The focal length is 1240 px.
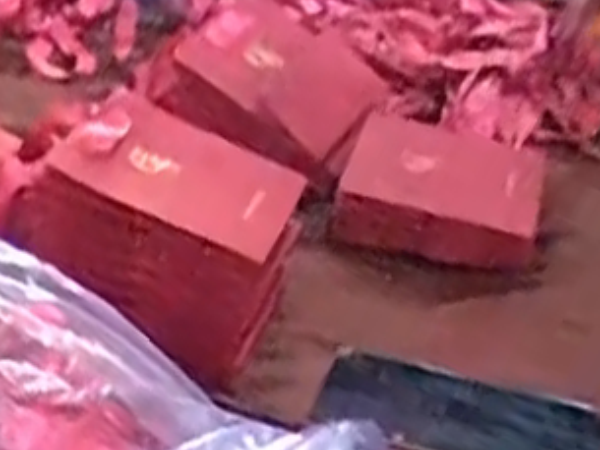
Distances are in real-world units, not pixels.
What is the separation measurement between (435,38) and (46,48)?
35.8cm

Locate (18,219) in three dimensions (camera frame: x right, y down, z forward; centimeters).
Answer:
(-16.2, -0.4, 71.0)

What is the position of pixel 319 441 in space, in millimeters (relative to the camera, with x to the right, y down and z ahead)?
(8, 90, 518)

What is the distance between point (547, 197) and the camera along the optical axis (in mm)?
1085

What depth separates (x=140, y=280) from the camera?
71.1cm

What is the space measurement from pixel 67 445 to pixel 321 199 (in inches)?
16.83

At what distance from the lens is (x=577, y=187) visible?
3.647 feet

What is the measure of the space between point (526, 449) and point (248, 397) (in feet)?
0.522

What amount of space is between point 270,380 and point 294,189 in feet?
0.424

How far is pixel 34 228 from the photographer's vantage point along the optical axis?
709 mm

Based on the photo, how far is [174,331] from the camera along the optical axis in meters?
0.727

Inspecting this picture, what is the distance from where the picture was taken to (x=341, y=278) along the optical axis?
859 millimetres

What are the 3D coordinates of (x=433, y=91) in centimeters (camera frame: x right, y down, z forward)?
(11.2, -11.4, 109.8)

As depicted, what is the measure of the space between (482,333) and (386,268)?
7.8 centimetres

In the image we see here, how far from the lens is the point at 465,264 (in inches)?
34.13

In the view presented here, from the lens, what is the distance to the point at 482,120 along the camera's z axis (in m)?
1.109

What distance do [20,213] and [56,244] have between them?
27 mm

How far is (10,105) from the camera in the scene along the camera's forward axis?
113.7 centimetres
